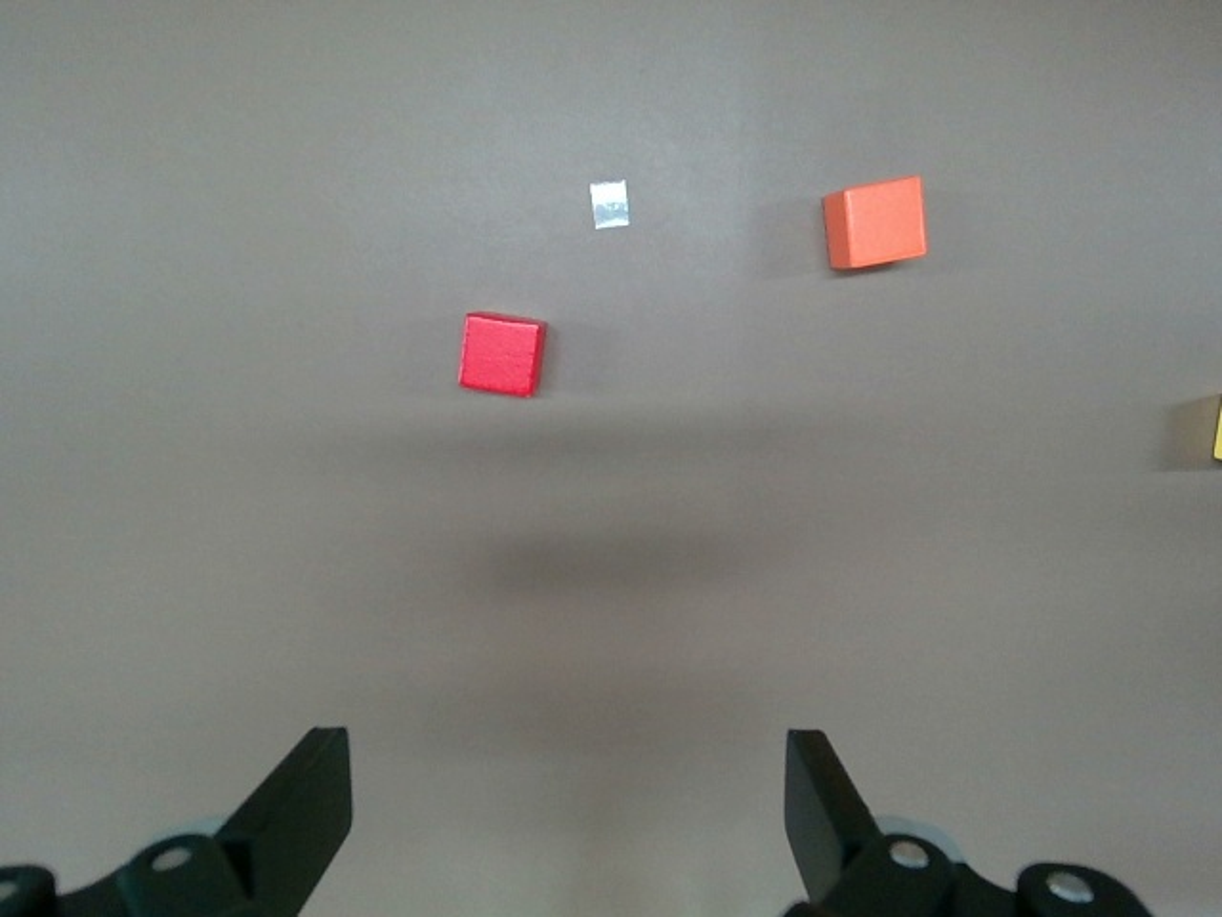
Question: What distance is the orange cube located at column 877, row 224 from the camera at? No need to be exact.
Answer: 464 millimeters

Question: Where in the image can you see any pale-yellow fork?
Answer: I can't see the pale-yellow fork here.

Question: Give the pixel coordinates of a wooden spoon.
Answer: The camera can't see the wooden spoon from here.

